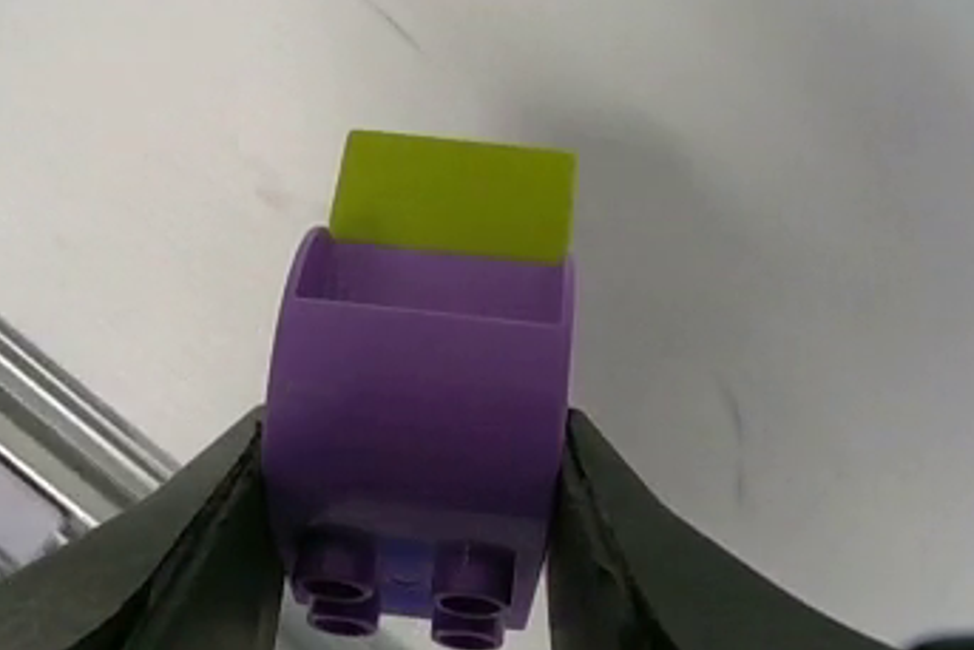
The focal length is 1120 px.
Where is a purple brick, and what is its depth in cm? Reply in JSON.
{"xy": [418, 435], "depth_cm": 11.9}
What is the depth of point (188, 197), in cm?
28.2
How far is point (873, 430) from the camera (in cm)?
25.1
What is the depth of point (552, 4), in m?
0.227
